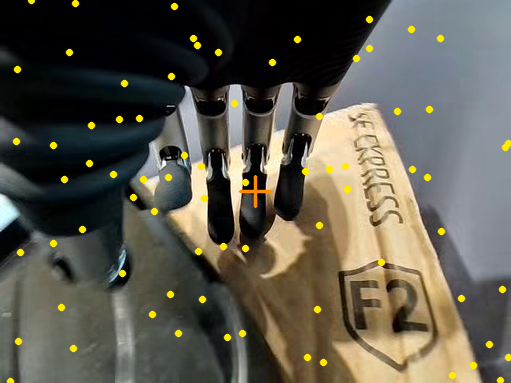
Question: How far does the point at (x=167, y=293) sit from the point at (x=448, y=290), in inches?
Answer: 5.1 inches

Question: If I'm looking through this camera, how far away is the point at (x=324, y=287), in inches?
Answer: 5.0 inches

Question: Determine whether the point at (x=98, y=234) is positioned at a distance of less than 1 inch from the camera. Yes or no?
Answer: No

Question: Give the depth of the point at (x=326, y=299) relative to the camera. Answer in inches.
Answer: 4.9 inches

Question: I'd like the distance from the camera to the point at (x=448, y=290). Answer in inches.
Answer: 4.2 inches

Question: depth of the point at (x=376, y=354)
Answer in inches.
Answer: 4.1 inches

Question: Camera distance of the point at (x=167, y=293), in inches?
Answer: 5.1 inches

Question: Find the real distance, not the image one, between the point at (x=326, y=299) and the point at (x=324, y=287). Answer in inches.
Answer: 0.2 inches

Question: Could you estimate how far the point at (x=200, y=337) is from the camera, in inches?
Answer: 4.5 inches

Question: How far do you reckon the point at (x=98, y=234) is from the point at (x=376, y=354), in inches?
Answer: 4.5 inches

